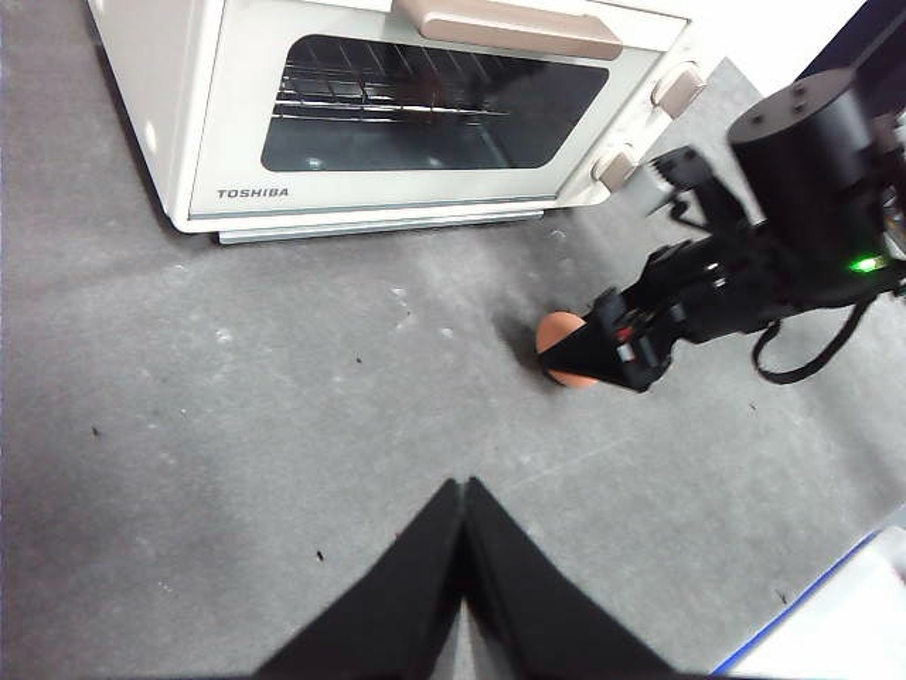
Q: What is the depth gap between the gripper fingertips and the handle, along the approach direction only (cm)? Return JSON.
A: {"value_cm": 22.4}
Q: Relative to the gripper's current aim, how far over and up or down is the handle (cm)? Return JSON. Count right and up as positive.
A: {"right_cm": 0.5, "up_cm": 10.4}
